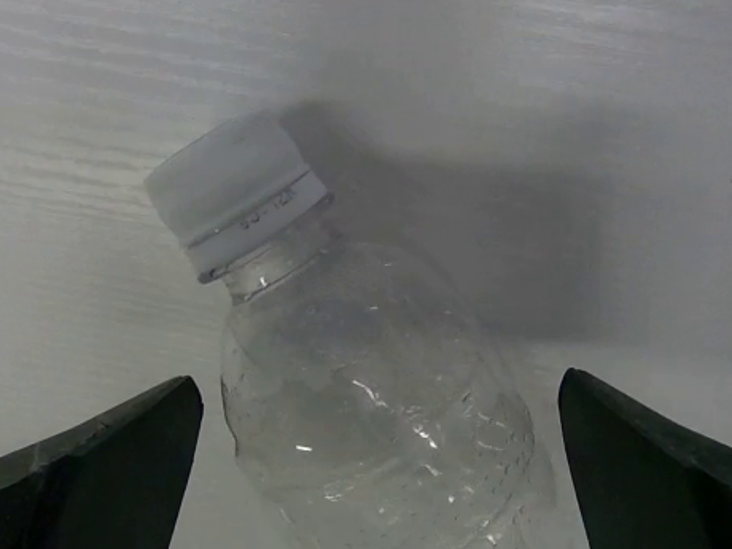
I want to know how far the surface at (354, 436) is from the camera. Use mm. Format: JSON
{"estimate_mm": 141}
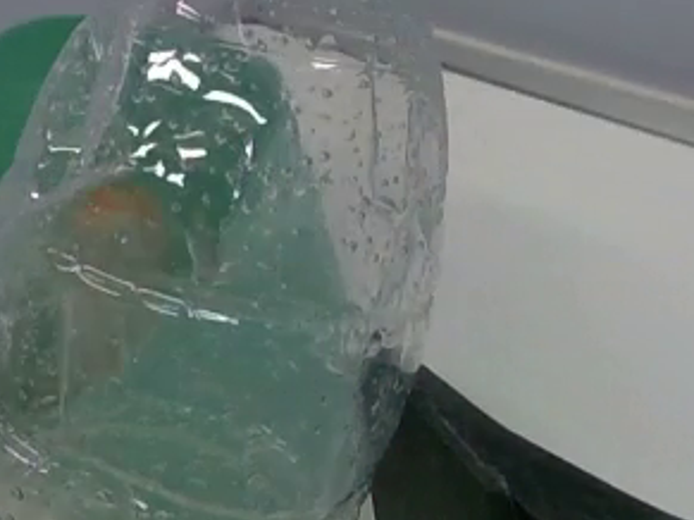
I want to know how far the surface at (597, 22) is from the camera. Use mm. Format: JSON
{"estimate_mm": 677}
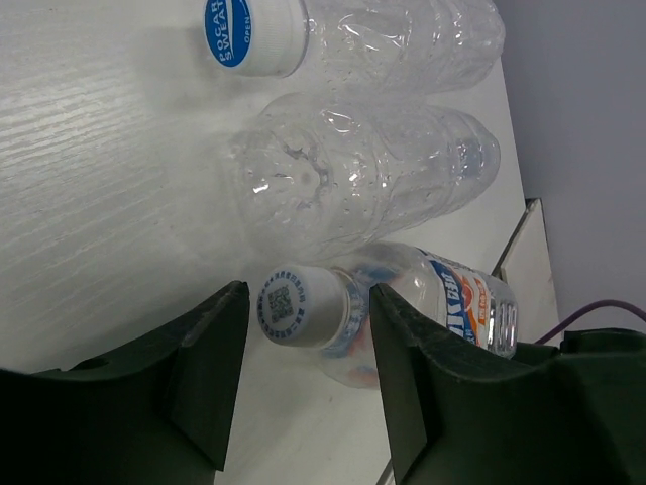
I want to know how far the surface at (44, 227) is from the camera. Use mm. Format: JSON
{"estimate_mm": 113}
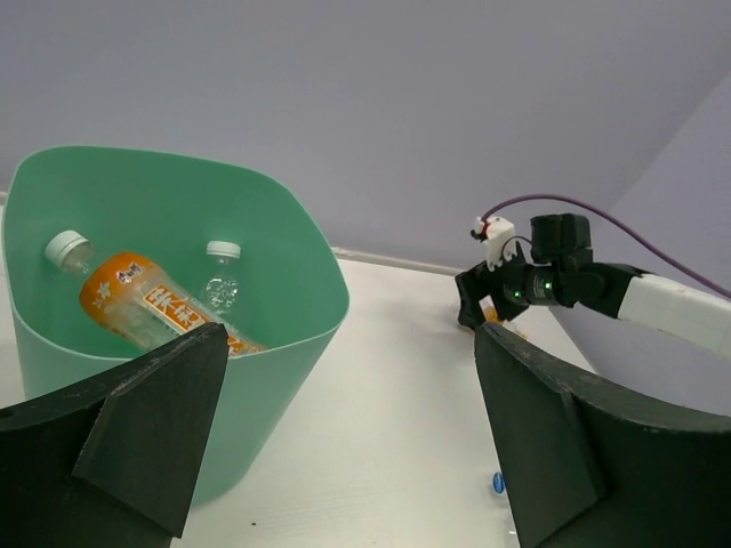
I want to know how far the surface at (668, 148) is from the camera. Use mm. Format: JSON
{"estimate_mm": 881}
